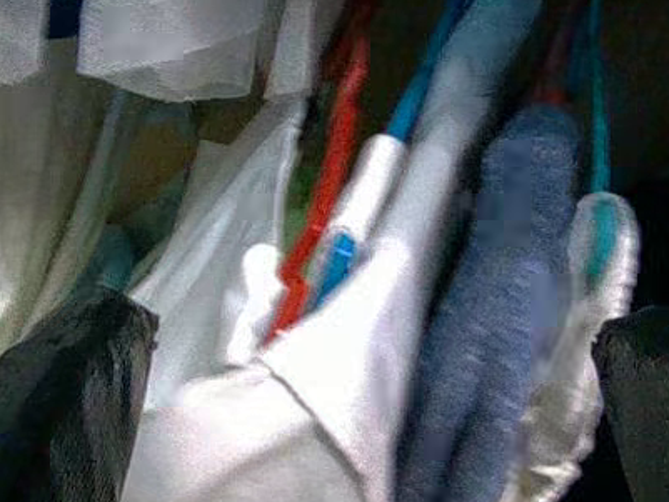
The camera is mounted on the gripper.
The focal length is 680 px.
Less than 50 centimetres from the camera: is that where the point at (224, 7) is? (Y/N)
Y
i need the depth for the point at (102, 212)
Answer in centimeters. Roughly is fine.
46 centimetres
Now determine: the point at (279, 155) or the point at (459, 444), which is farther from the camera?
the point at (279, 155)
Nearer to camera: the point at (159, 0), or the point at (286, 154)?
the point at (159, 0)
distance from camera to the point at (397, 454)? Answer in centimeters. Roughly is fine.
18 centimetres
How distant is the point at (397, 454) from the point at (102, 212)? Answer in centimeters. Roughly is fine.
34 centimetres
